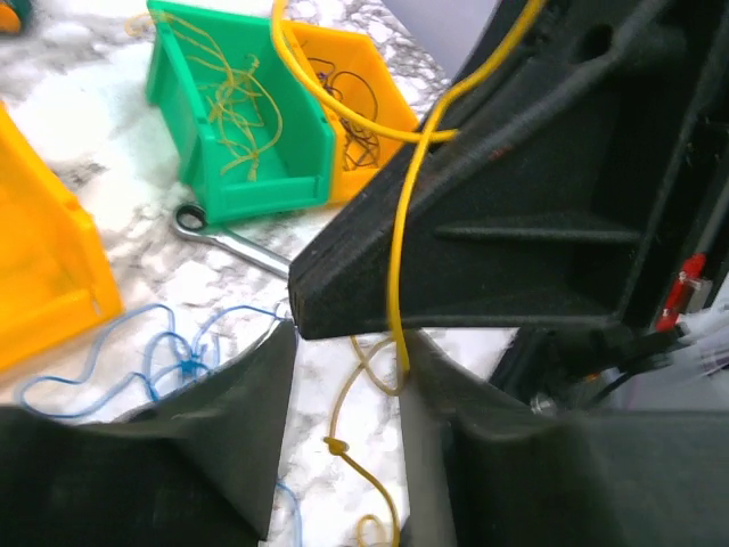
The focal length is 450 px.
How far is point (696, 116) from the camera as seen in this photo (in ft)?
0.30

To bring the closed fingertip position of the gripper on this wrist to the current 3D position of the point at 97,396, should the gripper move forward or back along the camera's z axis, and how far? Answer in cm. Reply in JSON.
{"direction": "forward", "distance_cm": 14.0}

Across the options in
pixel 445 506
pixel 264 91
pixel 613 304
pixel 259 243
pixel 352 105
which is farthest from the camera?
pixel 352 105

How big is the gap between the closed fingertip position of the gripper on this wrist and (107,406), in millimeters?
226

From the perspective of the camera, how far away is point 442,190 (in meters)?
0.09

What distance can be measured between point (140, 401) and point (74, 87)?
0.28m

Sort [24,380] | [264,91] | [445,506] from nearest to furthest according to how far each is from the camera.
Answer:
[445,506], [24,380], [264,91]

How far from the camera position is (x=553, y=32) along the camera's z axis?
93 millimetres

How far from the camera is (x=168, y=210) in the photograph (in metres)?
0.37

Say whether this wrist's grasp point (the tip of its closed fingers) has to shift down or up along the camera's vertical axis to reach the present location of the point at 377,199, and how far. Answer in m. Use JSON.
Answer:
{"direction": "up", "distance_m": 0.036}

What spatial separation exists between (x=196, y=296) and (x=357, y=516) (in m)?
0.21

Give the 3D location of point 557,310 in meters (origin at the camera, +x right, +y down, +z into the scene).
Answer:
(0.048, 0.008, 0.113)

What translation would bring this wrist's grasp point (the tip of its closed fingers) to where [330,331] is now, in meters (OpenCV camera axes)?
(-0.002, -0.007, -0.048)

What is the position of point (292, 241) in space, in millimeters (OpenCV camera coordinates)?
(-71, -36, 423)

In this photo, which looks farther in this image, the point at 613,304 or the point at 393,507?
the point at 393,507

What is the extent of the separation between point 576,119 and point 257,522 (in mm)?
111

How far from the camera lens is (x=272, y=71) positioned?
426 mm

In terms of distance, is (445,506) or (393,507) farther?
(393,507)

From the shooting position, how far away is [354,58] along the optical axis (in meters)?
0.50

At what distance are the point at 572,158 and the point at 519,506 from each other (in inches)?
3.27

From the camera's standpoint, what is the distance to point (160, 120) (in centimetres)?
40.7

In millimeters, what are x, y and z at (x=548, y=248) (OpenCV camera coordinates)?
(46, -8, 112)

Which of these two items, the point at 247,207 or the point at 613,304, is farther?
the point at 247,207

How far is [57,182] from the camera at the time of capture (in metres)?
0.26

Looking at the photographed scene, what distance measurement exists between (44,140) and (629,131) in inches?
15.91

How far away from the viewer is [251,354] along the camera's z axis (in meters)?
0.11

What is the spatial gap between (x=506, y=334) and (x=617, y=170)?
1.435 feet
